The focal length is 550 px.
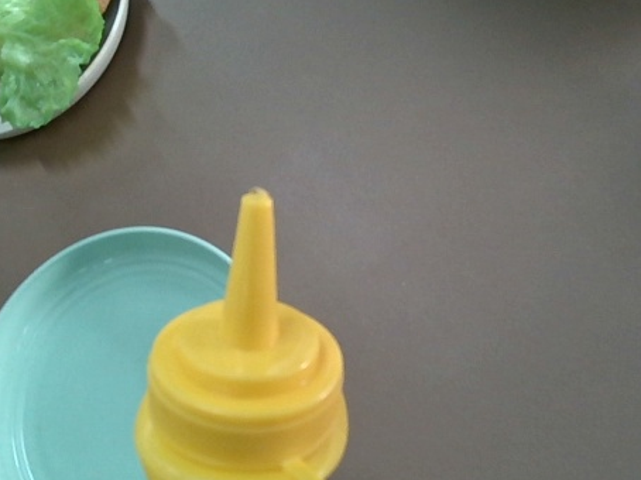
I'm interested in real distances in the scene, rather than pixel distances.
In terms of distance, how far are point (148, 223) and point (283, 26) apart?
0.542ft

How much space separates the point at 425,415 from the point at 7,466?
0.238m

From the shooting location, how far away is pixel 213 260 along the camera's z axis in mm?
306

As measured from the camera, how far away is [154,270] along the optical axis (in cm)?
32.2

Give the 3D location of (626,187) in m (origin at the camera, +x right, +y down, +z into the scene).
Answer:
(0.161, -0.027, 0.299)

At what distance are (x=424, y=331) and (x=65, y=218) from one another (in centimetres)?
25.1

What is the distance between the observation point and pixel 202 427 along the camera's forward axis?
0.095m

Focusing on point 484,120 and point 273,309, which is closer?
point 273,309

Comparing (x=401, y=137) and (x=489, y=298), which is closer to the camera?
(x=489, y=298)

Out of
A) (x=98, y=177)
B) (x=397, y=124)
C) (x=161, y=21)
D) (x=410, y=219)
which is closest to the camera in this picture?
(x=410, y=219)

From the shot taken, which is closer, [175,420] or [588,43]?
[175,420]

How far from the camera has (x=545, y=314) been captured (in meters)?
0.284

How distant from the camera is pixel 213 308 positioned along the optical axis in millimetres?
113

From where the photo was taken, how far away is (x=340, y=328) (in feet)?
0.991

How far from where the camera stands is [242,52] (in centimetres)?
38.4

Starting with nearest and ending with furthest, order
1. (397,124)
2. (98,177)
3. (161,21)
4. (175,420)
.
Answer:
(175,420)
(397,124)
(98,177)
(161,21)

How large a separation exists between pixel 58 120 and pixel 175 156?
0.355 ft

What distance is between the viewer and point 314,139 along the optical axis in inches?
13.70

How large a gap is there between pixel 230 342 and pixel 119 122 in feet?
1.072

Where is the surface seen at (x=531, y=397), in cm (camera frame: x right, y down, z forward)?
(10.4, 7.8, 27.1)

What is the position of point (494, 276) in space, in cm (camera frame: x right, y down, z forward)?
(9.2, 2.0, 29.6)

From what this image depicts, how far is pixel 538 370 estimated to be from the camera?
0.275 meters

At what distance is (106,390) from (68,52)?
220 mm
